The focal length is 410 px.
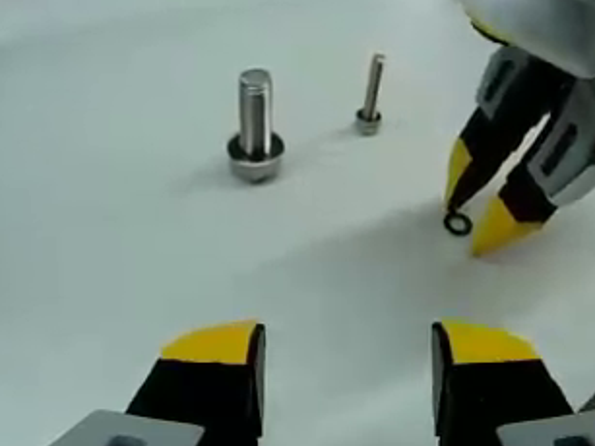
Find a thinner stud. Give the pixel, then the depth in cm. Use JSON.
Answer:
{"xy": [371, 94], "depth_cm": 26.6}

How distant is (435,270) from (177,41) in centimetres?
32.7

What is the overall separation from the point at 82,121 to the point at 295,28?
0.811 feet

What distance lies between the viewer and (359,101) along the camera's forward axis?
1.052 ft

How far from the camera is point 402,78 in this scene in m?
0.351

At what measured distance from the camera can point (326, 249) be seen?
0.227m

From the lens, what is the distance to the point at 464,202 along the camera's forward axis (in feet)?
0.777

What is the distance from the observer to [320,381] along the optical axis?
0.179 m

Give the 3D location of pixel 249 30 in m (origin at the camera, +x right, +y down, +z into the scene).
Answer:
(-0.055, -0.201, 0.399)

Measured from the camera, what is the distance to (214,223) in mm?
234

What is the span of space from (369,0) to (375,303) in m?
0.438

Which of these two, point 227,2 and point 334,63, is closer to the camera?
point 334,63

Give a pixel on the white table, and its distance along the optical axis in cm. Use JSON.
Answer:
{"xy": [86, 235], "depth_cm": 22.1}

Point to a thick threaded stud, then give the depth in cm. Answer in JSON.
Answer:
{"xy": [256, 125], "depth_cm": 23.1}

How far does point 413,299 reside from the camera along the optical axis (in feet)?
0.681

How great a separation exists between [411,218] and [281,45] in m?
0.233

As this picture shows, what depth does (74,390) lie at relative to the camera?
0.539 ft

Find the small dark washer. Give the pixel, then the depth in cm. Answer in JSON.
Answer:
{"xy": [458, 223], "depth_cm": 24.1}

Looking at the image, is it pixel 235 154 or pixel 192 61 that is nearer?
pixel 235 154

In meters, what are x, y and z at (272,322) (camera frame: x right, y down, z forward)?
(-0.013, 0.049, 0.198)

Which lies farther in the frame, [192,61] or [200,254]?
[192,61]
